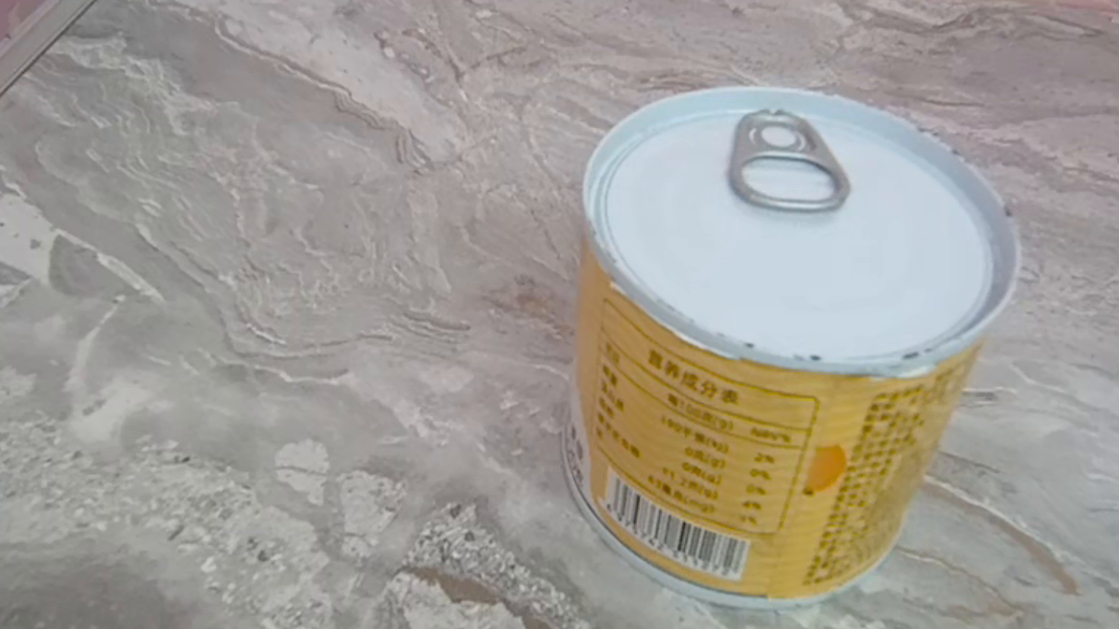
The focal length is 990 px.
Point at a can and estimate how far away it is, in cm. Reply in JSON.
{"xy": [799, 265], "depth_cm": 16.6}
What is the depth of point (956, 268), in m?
0.168
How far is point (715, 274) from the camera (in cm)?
16.4
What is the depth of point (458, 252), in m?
0.260
